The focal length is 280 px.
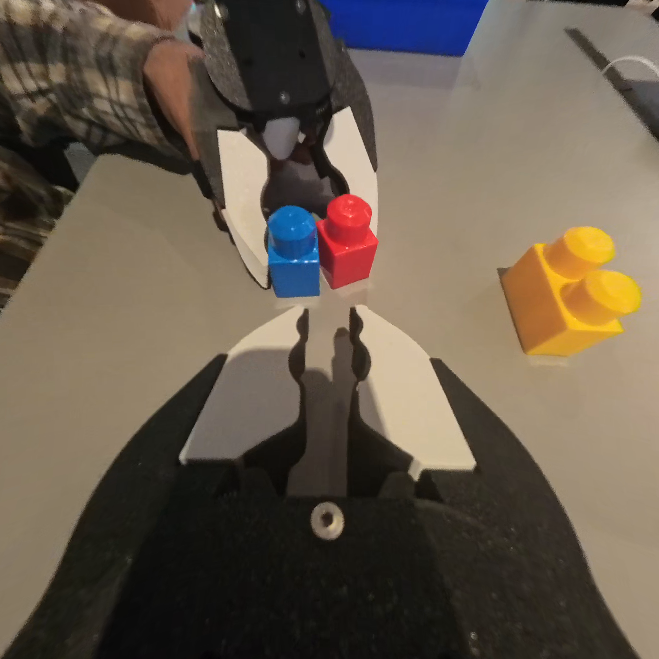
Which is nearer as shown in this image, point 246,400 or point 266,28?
point 246,400

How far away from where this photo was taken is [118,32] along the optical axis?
0.604ft

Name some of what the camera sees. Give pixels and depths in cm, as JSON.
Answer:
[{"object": "grey table", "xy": [142, 285], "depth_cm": 19.9}, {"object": "plaid sleeve", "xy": [71, 71], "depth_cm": 20.4}, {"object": "yellow two-stud block", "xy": [556, 307], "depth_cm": 16.3}, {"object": "red block", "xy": [347, 246], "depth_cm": 17.2}, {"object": "blue block", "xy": [294, 260], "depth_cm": 16.8}, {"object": "blue bin", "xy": [403, 25], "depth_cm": 35.1}]

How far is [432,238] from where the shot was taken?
231 millimetres

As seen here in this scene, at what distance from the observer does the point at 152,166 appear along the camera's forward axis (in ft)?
0.83

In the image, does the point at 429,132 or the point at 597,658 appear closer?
the point at 597,658

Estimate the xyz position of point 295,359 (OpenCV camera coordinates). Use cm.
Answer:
(-1.2, 1.1, 9.7)

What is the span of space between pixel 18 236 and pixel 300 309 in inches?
11.32

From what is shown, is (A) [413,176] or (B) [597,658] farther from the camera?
(A) [413,176]

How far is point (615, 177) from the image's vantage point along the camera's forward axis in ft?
0.91

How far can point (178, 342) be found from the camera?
0.18 m

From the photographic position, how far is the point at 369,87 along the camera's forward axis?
335mm

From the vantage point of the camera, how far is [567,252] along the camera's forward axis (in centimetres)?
16.0

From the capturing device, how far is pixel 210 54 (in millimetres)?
139

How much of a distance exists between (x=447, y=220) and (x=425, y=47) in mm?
312

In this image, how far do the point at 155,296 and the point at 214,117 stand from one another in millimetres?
119

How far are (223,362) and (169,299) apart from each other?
13.4cm

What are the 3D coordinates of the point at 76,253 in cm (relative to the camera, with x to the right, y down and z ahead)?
(-19.0, -5.7, 20.8)
